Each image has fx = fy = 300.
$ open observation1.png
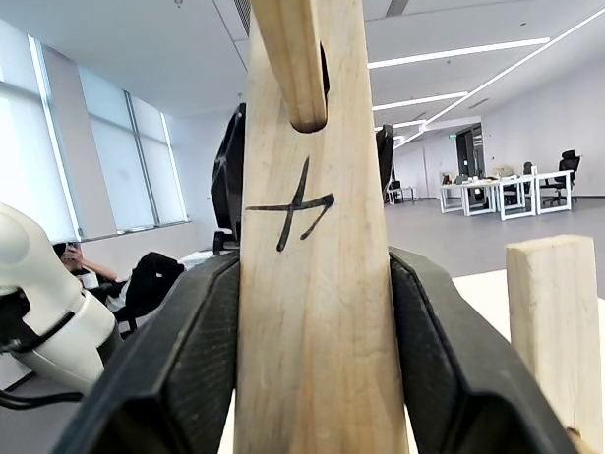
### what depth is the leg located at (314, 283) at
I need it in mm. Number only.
80

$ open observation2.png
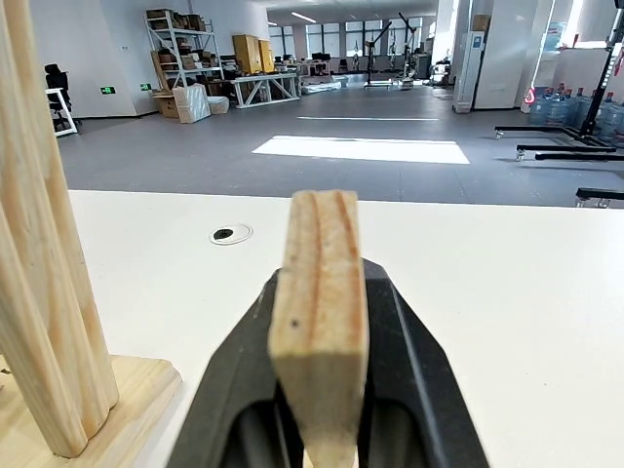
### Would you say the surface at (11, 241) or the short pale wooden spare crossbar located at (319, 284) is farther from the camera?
surface at (11, 241)

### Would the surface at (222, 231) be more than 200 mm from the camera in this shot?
Yes.

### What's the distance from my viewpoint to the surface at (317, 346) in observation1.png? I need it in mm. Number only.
75

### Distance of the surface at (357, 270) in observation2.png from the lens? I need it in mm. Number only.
65

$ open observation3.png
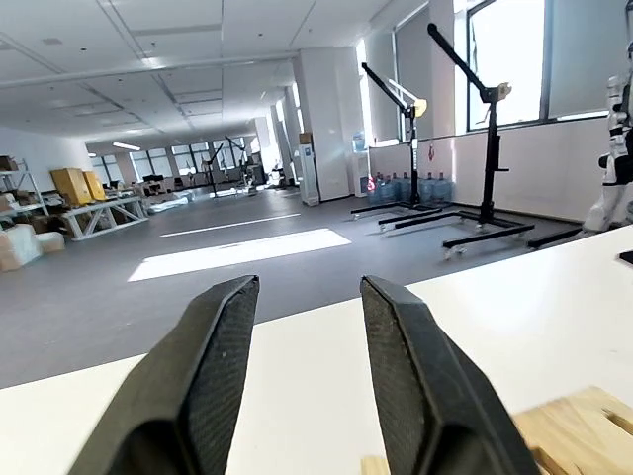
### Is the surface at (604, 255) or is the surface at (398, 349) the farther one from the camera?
surface at (604, 255)

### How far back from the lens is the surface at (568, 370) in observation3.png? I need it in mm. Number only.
350

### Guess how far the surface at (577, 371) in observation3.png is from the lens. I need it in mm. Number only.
347

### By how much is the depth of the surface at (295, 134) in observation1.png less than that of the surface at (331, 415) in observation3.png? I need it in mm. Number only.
249

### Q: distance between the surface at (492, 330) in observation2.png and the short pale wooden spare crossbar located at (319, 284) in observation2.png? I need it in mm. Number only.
257

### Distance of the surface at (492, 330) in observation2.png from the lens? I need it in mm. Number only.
263

